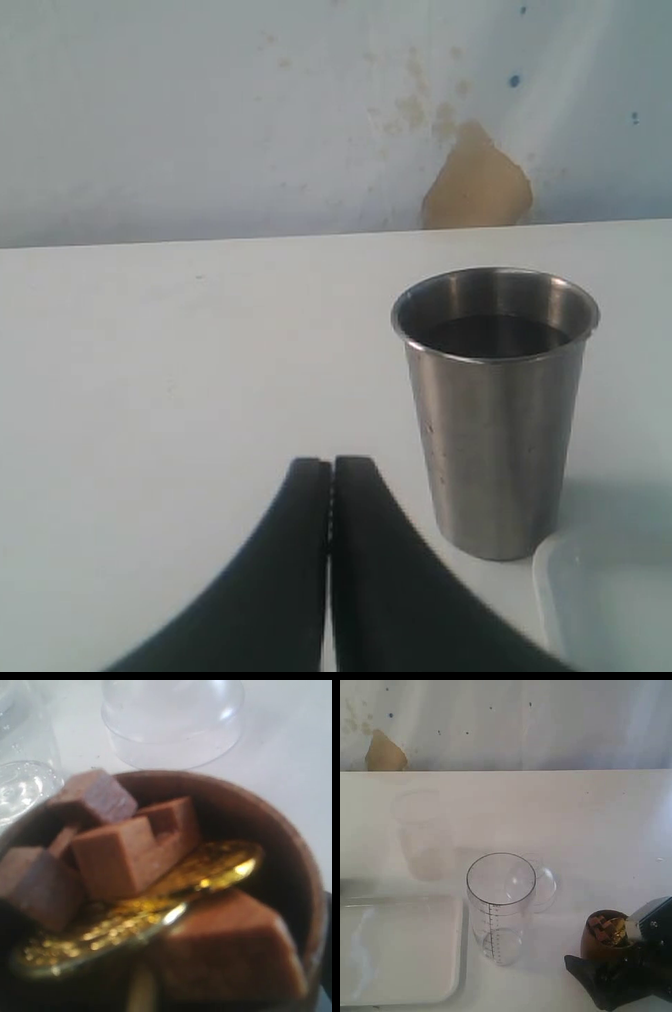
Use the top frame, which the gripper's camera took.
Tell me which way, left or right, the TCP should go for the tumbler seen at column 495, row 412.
Right
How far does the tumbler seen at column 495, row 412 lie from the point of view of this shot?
293 mm
